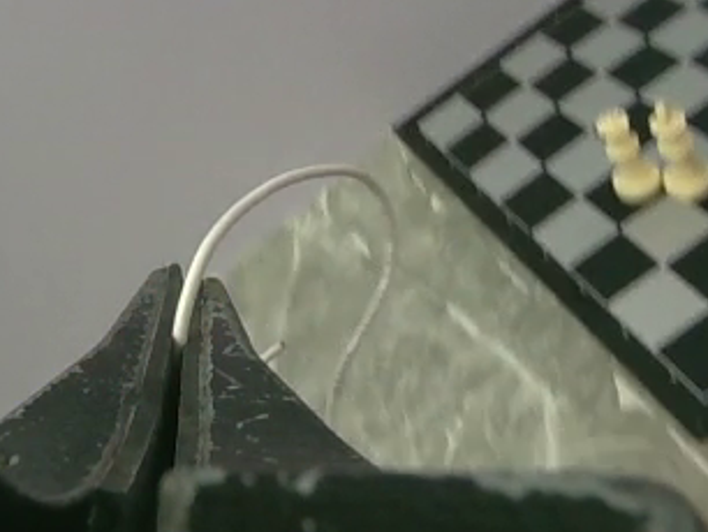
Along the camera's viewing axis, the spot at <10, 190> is 24 in out.
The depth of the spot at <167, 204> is 26 in.
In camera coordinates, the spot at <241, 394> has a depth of 4 in.
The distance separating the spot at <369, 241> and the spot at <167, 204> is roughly 6 in.
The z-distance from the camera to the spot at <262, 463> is 3 in.
